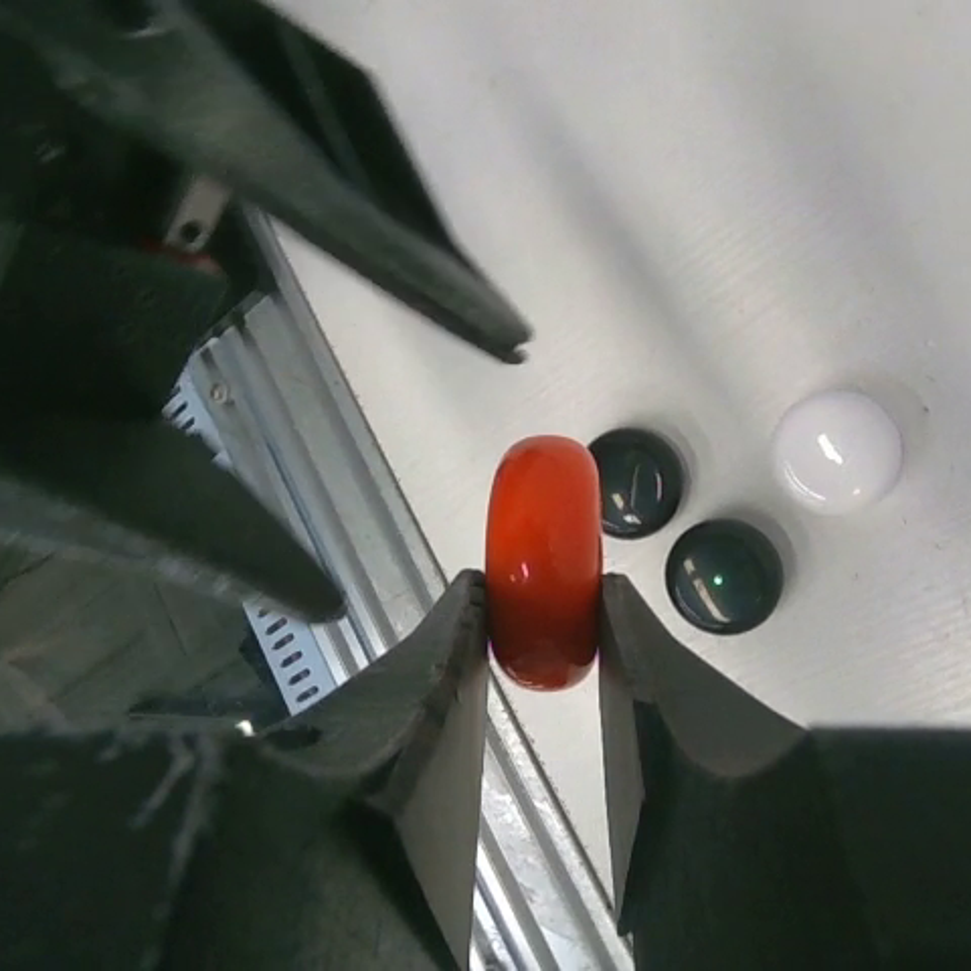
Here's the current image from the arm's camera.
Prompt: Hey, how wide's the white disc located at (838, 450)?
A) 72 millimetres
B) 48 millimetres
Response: B

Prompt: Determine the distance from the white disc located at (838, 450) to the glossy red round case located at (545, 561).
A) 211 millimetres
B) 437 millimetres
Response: A

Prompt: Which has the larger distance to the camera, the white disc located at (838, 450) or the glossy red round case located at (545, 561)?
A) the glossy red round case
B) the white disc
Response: B

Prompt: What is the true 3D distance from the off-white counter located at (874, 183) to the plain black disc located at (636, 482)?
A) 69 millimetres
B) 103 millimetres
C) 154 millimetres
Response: C

